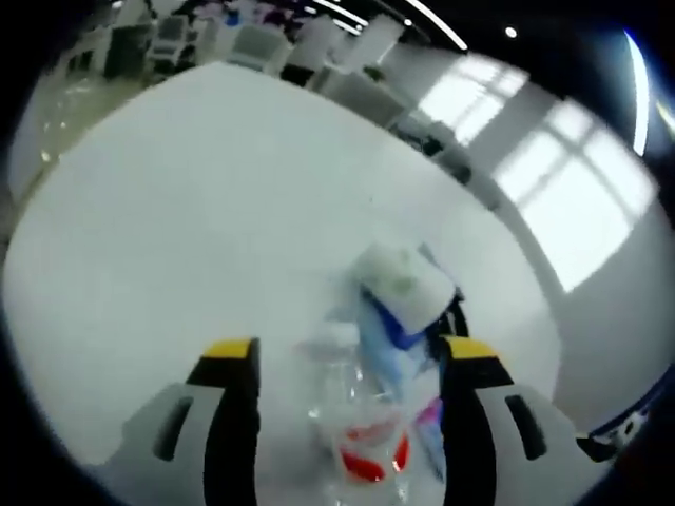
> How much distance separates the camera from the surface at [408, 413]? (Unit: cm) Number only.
17.0
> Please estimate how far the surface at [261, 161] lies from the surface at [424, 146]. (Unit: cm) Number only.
242.0
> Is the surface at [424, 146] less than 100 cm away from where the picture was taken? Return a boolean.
False
